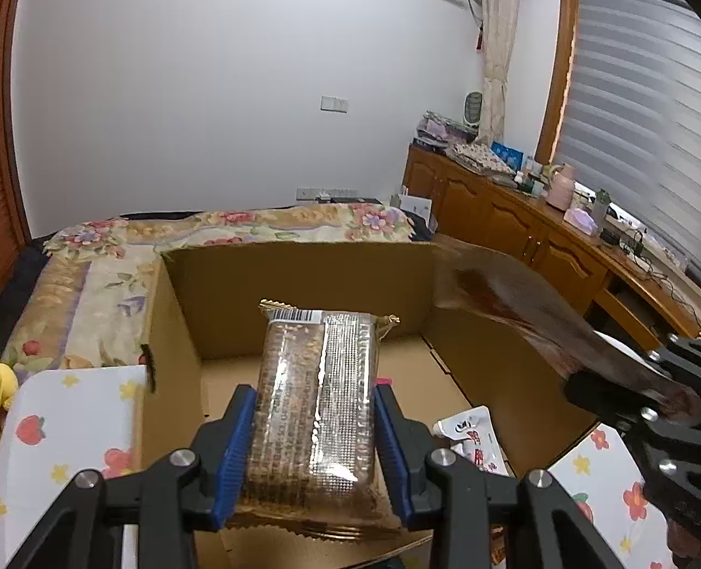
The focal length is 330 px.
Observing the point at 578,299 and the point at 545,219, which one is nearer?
the point at 578,299

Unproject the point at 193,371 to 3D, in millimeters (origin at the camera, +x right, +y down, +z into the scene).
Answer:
(-136, 75, 260)

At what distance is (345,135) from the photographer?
1979 mm

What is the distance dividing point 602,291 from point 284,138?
1830mm

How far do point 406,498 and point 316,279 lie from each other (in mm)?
251

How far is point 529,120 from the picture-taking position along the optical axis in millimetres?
1661

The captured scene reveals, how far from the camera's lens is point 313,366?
11.5 cm

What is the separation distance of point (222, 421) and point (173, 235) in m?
1.140

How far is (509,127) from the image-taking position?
1807 mm

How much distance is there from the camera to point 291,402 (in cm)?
10.5

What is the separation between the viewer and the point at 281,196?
2054mm

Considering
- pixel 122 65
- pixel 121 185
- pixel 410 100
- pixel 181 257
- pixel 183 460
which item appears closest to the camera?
pixel 183 460

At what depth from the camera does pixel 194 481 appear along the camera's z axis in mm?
64

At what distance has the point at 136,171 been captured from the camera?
1549mm

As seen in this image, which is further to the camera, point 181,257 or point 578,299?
point 578,299

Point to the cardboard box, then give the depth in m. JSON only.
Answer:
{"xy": [297, 274], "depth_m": 0.295}

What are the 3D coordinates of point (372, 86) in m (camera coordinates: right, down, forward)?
(0.164, -1.247, 1.834)

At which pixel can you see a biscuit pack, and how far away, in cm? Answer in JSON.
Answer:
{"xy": [313, 398], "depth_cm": 10.6}

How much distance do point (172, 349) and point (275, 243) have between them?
0.119 metres
